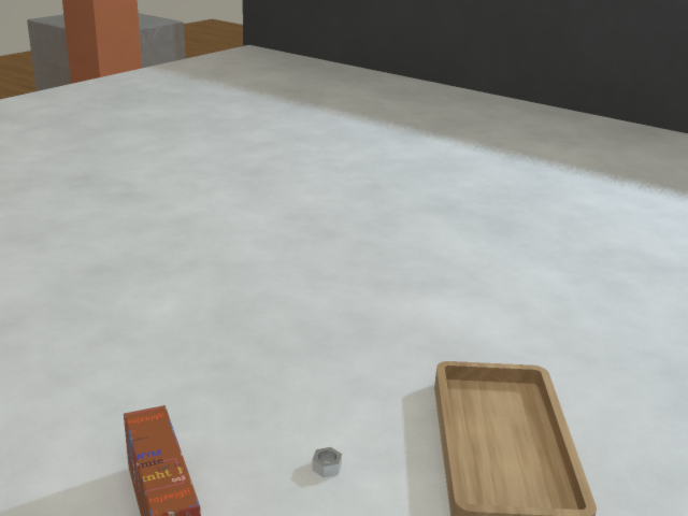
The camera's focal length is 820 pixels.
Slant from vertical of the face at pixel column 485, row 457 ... 90°
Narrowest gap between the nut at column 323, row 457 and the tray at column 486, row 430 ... 5.0 cm
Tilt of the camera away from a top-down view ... 64°
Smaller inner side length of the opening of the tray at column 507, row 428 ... 5.3 cm
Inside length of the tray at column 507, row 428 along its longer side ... 10.7 cm
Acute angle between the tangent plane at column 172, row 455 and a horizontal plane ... 0°
